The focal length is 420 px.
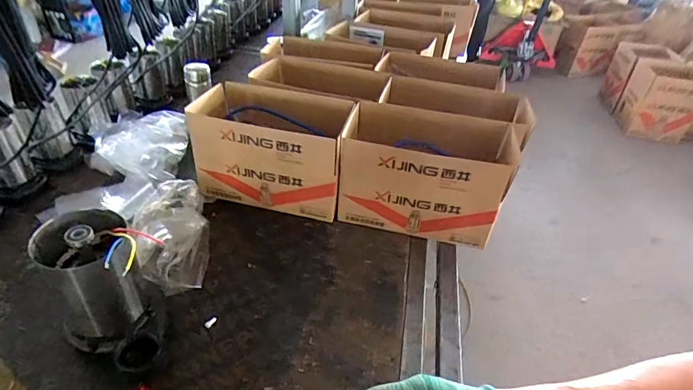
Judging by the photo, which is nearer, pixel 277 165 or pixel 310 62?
pixel 277 165

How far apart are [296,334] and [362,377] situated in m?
0.131

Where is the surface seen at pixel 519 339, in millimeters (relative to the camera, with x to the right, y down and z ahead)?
(720, 601, 1748)

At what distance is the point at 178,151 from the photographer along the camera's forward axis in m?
1.033

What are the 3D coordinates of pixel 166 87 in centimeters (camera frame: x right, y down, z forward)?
(-56.8, -34.1, 132.8)

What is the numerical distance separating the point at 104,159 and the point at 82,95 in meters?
0.181

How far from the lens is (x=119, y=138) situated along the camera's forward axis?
1029 mm

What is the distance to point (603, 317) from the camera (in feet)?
5.960

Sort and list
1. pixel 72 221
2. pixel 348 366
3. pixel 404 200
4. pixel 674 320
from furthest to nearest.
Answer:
1. pixel 674 320
2. pixel 404 200
3. pixel 348 366
4. pixel 72 221

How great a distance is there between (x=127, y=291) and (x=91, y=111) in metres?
0.631

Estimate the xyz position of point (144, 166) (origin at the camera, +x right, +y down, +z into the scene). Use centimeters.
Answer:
(-47.3, -6.8, 98.1)

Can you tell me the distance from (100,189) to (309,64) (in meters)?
0.594

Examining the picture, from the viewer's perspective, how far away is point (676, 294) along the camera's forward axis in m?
1.868

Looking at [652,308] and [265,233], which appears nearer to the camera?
[265,233]

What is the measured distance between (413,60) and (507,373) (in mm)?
1306

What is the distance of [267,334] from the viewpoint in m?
0.713

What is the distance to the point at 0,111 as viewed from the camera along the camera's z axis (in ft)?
1.972

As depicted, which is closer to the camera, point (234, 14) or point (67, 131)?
point (67, 131)

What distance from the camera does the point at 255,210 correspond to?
3.157 feet

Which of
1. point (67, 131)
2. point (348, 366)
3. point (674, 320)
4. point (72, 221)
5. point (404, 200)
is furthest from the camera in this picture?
point (674, 320)

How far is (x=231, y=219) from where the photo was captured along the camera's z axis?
3.054 ft

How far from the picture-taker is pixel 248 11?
65.83 inches

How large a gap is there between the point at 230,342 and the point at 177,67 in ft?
3.222
